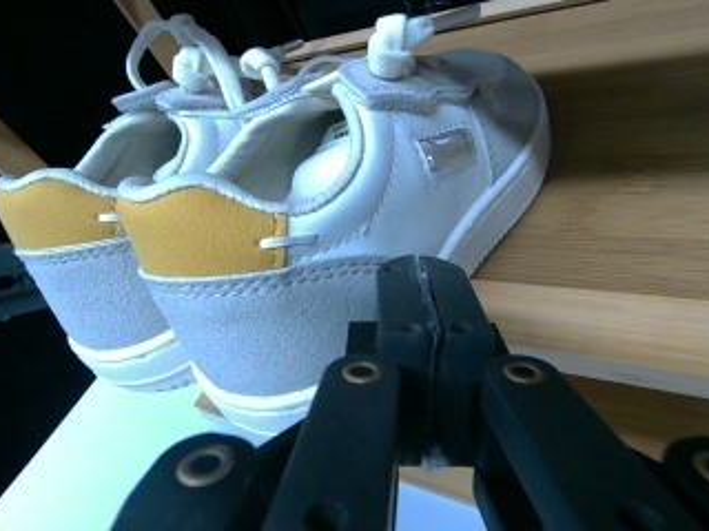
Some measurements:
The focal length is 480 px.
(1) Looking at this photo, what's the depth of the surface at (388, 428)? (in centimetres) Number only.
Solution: 6.0
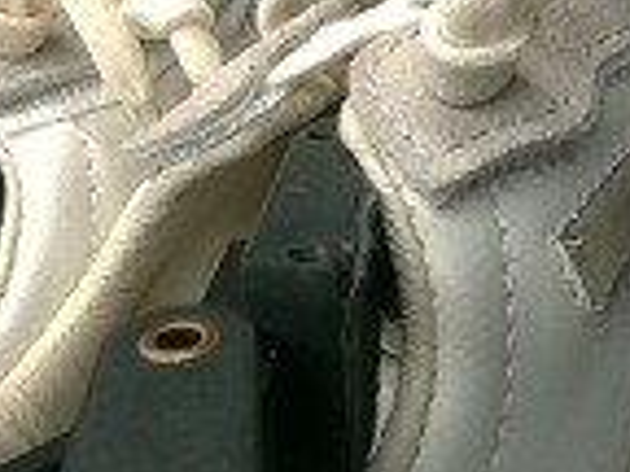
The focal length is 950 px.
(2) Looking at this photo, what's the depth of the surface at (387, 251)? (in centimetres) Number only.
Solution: 8.7
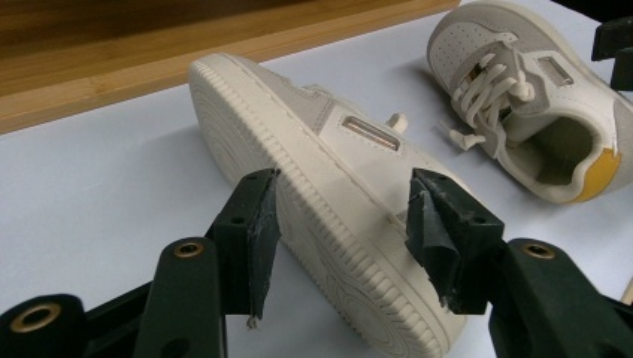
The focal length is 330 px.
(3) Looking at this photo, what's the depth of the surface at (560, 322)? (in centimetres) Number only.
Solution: 5.0
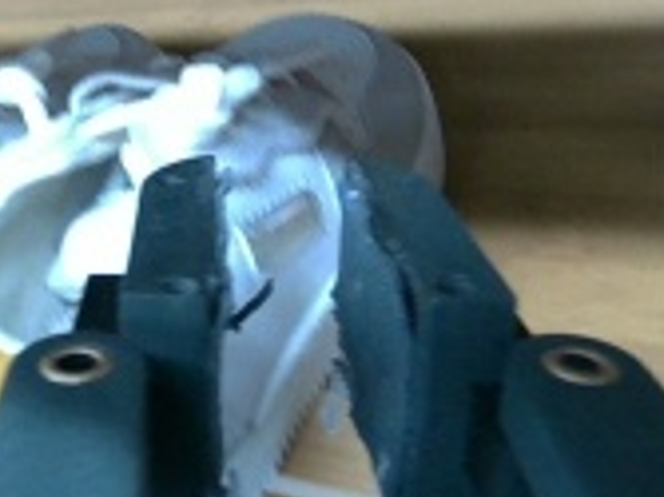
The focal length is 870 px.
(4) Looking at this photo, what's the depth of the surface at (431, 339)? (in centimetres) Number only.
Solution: 8.2
